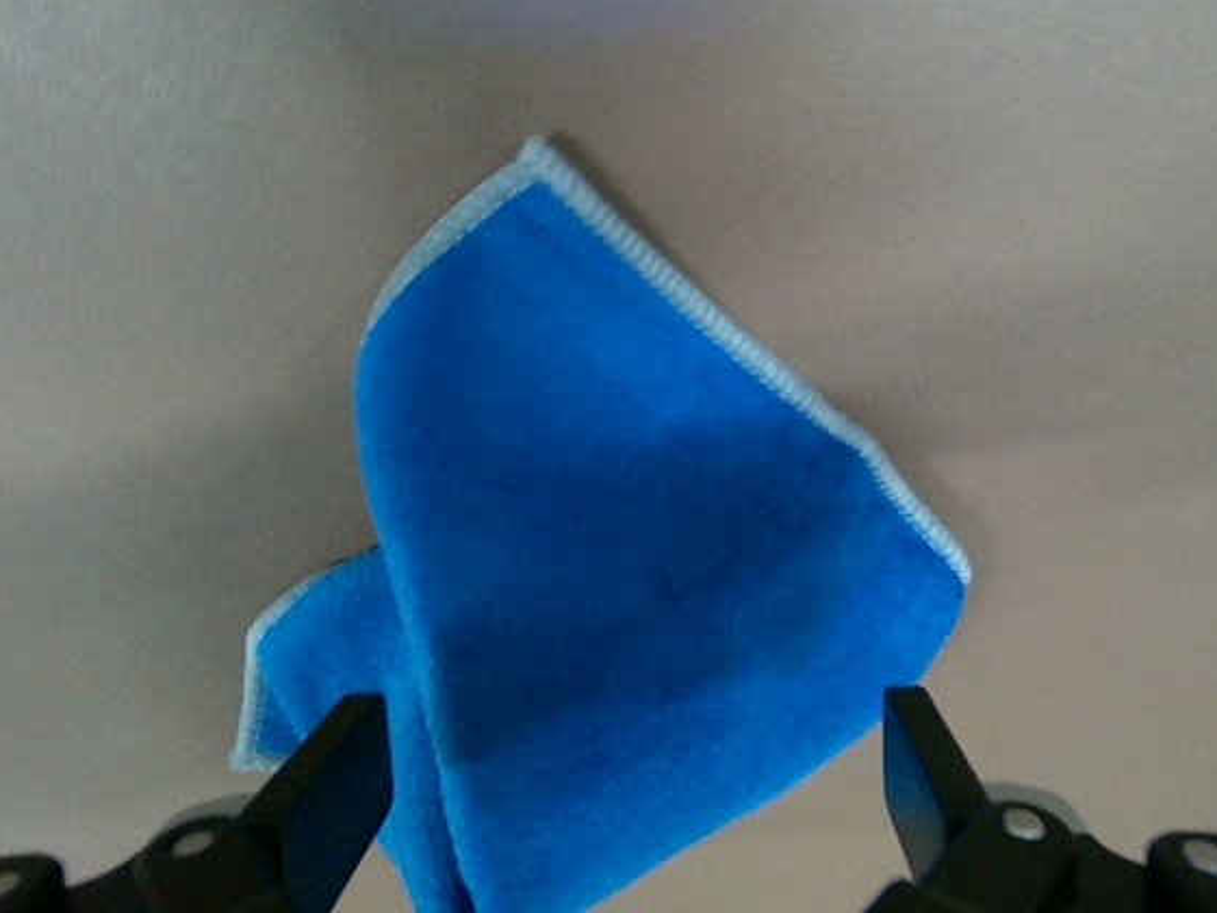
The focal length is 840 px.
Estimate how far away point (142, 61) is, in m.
0.164
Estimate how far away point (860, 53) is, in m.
0.161
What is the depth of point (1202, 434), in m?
0.200
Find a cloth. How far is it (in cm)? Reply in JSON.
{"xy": [649, 582], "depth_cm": 17.8}
